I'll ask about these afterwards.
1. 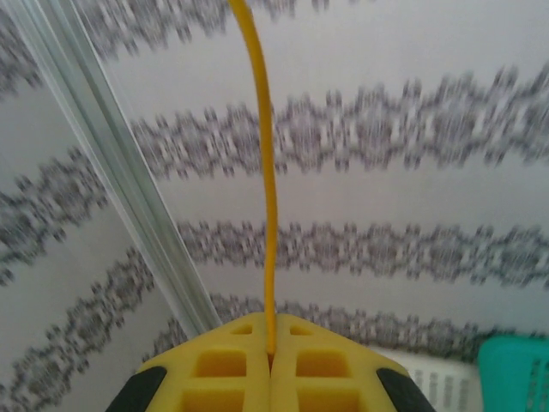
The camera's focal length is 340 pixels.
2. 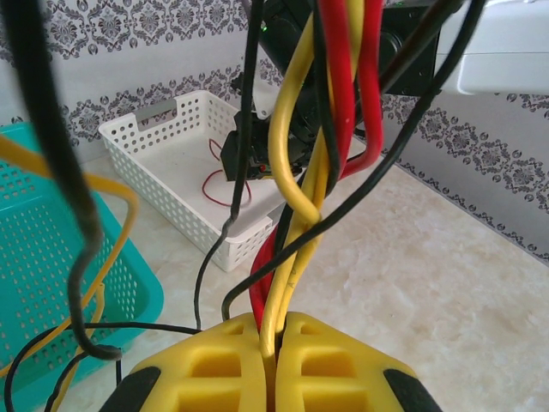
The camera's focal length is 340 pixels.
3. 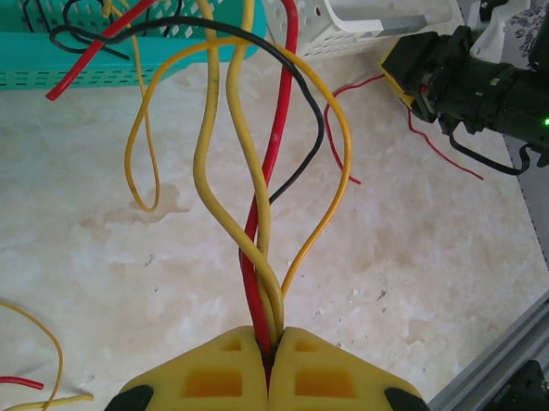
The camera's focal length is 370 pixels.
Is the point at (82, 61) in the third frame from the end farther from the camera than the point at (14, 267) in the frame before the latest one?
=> no
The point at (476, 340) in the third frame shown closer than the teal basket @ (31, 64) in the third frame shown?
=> no
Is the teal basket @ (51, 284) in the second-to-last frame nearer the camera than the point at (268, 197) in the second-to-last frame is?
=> yes
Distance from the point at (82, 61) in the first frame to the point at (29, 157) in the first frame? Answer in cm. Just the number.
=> 10.4
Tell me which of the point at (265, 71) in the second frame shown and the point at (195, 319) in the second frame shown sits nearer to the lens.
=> point at (195, 319) in the second frame shown
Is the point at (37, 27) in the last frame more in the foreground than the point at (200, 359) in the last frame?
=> no
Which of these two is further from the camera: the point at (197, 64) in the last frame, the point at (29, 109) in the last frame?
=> point at (197, 64) in the last frame
